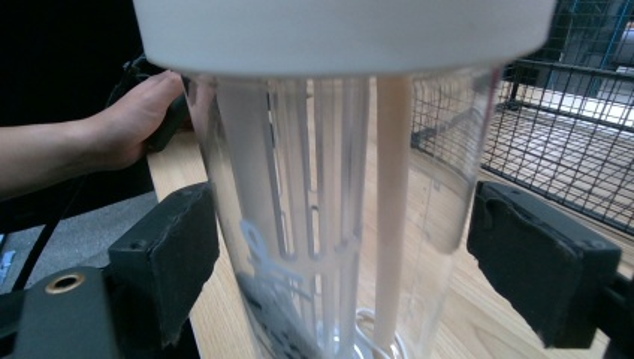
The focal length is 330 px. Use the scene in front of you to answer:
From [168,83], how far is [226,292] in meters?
0.23

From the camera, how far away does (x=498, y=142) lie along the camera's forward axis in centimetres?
36.3

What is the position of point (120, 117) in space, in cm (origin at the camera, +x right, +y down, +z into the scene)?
(-19.1, -6.2, 31.5)

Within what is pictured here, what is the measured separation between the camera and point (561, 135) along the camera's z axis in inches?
14.60

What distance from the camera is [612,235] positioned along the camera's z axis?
22.6 centimetres

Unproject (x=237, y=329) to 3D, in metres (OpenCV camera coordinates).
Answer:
(-0.045, 0.086, 0.185)

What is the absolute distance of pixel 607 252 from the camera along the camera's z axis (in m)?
0.06

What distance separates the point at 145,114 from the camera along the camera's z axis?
0.32 meters

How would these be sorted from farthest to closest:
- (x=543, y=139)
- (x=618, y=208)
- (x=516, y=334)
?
(x=543, y=139) > (x=618, y=208) > (x=516, y=334)

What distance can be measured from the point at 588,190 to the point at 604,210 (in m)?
0.03

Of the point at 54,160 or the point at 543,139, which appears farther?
the point at 543,139

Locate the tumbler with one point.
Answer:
[337, 210]

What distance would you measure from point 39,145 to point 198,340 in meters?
0.26

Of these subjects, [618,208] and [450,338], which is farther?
[618,208]

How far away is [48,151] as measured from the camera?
302mm

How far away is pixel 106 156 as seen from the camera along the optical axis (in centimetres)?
32.4

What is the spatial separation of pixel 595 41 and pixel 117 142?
2021 mm

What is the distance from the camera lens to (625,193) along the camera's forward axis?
0.27 m
